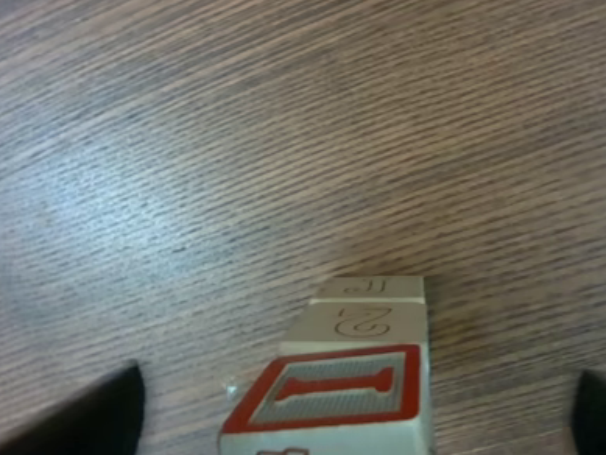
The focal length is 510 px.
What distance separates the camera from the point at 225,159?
16.6 centimetres

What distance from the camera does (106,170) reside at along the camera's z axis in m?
0.18

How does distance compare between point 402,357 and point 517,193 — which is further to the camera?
point 517,193

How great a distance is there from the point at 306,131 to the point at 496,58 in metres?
0.06

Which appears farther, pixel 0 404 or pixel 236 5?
pixel 0 404

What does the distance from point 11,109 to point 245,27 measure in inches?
3.41

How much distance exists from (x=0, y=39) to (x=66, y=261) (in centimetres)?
7.8

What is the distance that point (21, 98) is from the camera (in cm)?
18.0

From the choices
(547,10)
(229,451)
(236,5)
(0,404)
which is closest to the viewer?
(229,451)

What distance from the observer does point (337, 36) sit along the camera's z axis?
0.504ft

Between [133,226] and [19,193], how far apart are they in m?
0.04

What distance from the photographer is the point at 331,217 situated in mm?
160

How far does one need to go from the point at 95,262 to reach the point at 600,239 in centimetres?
16.3

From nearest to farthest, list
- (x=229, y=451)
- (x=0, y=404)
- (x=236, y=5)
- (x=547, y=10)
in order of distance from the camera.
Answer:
(x=229, y=451)
(x=547, y=10)
(x=236, y=5)
(x=0, y=404)

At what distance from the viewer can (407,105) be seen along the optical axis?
5.94 inches

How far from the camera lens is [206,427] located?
0.18 metres

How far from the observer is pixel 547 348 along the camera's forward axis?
0.490ft

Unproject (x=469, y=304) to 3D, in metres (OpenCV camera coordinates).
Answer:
(0.052, 0.024, 0.153)

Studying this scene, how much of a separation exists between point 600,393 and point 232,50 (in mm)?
137

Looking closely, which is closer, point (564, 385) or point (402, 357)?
point (402, 357)

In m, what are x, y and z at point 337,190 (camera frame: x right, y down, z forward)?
(0.011, -0.012, 0.159)

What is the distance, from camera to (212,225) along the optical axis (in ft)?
0.56

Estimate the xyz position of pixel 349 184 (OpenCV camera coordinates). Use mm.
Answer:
(15, -13, 158)
